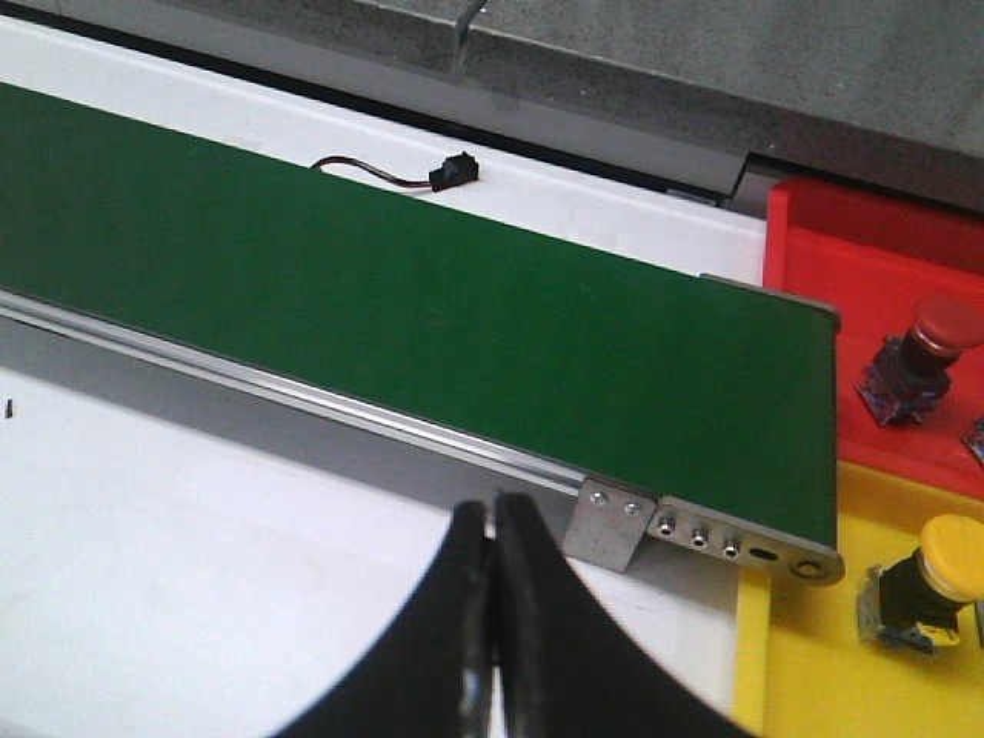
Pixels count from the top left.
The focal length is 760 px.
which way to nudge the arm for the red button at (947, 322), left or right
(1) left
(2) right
(2)
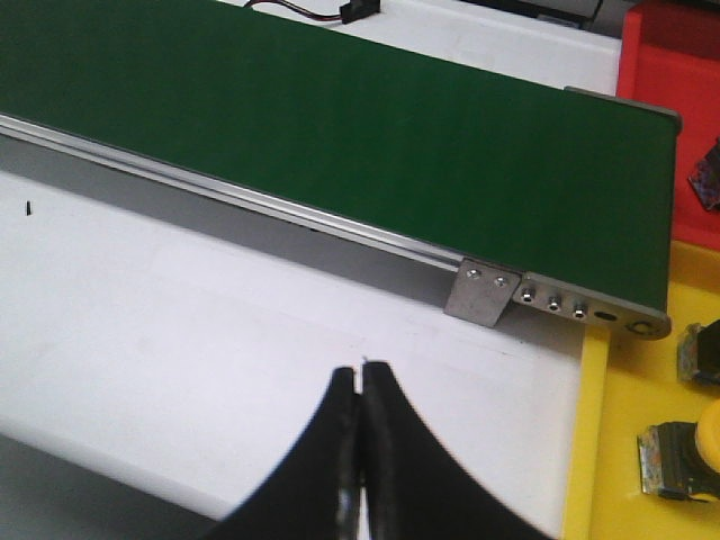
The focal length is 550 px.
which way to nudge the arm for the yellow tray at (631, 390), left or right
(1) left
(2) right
(2)
